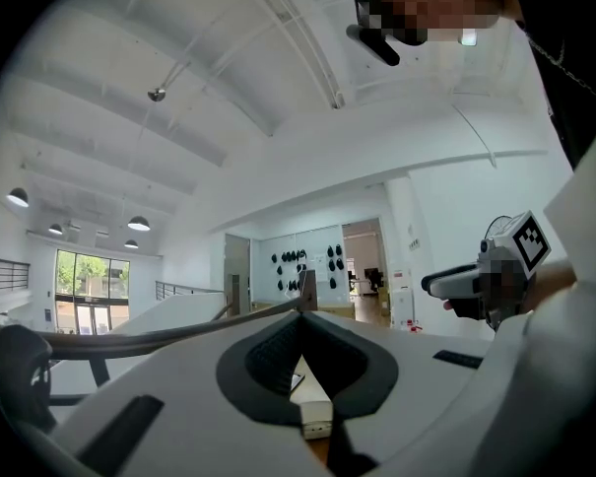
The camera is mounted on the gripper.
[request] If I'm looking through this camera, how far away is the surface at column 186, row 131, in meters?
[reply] Somewhere near 1.93 m.
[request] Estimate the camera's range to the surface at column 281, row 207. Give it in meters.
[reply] Roughly 1.95 m from the viewpoint.
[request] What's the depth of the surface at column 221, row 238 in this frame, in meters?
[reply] Maybe 3.24 m.
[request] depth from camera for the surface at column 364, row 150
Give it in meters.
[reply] Somewhere near 1.38 m.
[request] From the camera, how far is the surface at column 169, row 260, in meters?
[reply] Around 4.03 m.
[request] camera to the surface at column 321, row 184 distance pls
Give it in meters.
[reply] Around 1.57 m.
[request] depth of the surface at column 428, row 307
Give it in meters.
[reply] The depth is 1.17 m.
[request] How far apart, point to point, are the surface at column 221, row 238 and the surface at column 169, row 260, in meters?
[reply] Somewhere around 2.71 m.
